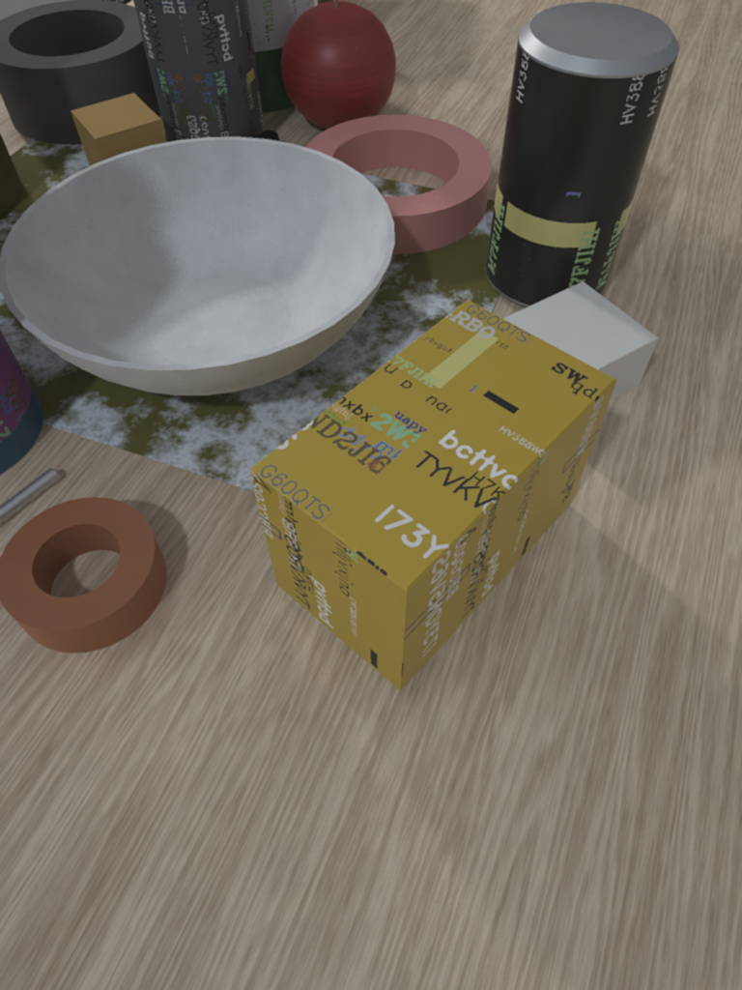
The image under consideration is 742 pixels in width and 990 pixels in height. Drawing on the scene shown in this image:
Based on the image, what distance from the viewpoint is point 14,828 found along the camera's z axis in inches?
8.90

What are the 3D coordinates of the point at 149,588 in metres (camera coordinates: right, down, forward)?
(-0.083, 0.035, 0.263)

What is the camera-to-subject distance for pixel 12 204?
0.43 metres

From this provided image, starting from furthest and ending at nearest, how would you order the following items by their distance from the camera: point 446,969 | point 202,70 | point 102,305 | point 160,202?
1. point 202,70
2. point 160,202
3. point 102,305
4. point 446,969

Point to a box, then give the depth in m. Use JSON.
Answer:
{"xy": [428, 484], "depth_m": 0.214}

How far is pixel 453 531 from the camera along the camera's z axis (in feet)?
0.67

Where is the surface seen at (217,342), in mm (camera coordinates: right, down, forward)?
(-77, -77, 355)

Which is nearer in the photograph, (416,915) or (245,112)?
(416,915)

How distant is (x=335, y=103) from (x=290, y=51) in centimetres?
4.2

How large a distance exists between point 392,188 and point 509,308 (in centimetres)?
13.2

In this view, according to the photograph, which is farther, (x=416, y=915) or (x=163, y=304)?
(x=163, y=304)

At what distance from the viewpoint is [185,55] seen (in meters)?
0.41

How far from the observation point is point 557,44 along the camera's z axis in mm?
284

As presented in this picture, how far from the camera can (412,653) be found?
9.21 inches

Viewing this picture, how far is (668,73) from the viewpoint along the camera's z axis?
0.943ft

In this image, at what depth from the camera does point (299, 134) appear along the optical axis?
1.601 ft

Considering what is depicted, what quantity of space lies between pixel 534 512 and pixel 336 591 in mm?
79
